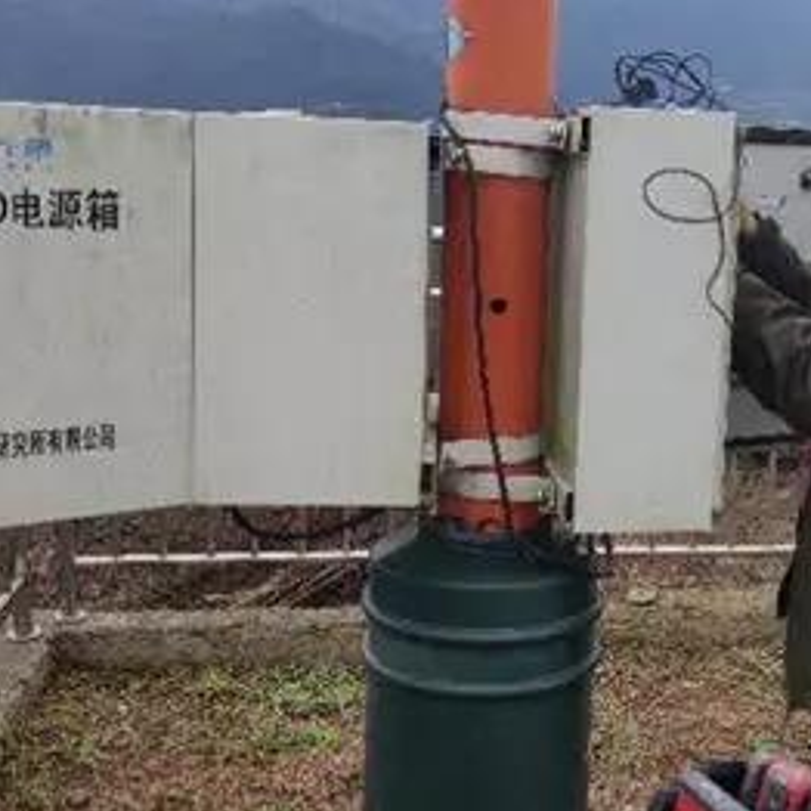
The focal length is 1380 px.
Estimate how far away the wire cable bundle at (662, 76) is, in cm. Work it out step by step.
Edge pixels: (613, 78), (717, 82)
Physical size ~ 17.8 cm
Size in pixels = sqrt((717 - 613)**2 + (82 - 78)**2) = 104 px
Depth = focal length * physical size / size in pixels = 1380 * 17.8 / 104 = 236.2 cm
